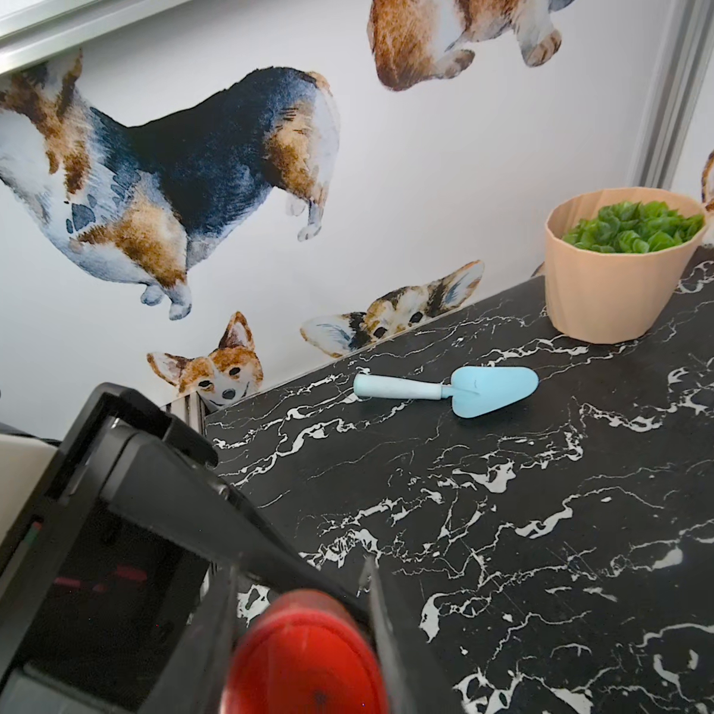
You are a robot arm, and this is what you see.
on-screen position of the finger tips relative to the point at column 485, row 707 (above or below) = above
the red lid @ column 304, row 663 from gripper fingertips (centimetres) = 1.7
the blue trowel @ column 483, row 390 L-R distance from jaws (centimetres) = 18.9 right
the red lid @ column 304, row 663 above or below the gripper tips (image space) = below
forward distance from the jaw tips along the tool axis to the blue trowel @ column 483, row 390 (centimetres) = 32.3
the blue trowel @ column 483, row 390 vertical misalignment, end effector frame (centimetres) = 13.7 down
